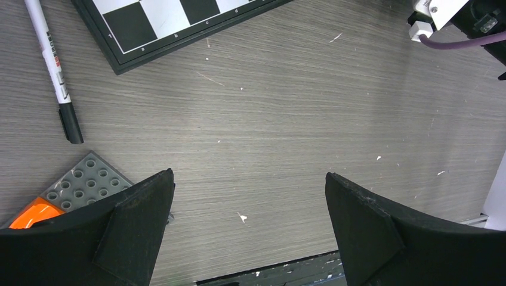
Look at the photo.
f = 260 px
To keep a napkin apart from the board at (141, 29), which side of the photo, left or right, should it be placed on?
right
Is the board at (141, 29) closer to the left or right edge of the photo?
left
